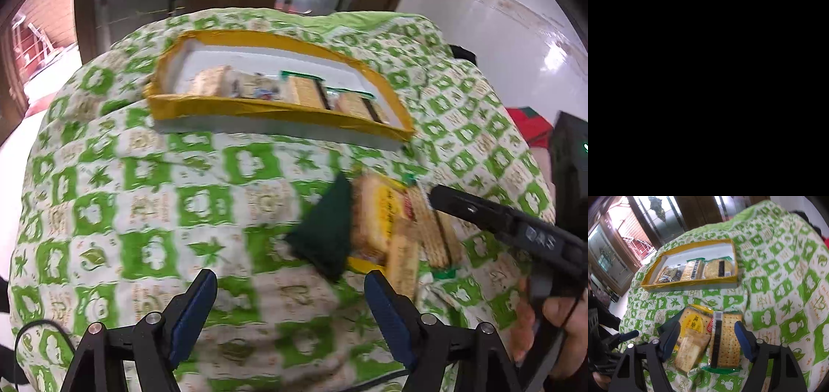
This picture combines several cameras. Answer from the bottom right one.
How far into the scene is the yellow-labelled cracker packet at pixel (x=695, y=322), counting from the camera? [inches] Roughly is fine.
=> 6 in.
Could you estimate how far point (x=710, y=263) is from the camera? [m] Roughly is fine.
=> 0.25 m.
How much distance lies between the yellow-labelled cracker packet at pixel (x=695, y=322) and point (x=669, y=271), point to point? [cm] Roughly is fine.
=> 18 cm.
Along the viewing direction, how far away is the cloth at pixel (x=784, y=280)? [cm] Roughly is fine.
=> 14 cm.
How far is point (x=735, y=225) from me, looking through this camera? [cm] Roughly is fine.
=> 36 cm.
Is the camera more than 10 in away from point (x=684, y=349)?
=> Nope.
